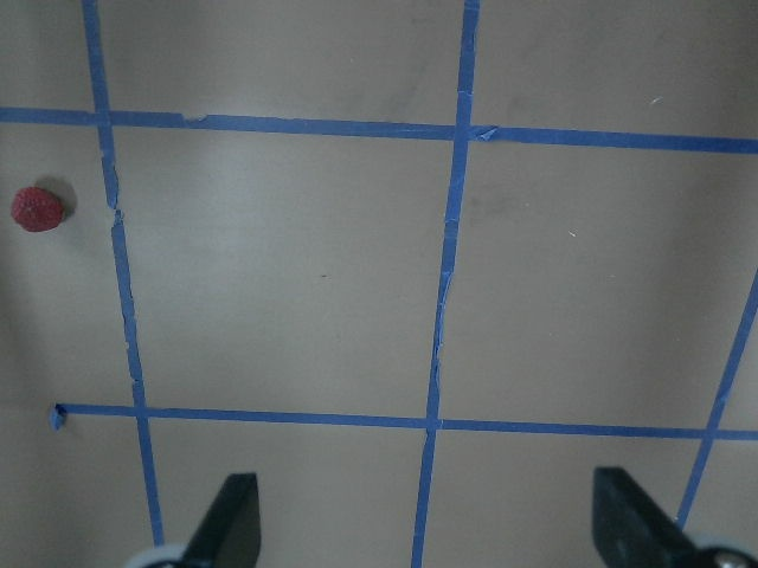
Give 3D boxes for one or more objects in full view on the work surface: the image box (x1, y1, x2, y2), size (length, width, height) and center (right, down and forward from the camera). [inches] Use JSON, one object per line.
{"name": "red raspberry", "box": [12, 187, 64, 232], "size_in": [1.1, 1.0, 1.0], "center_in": [-9.2, -2.1, 15.0]}

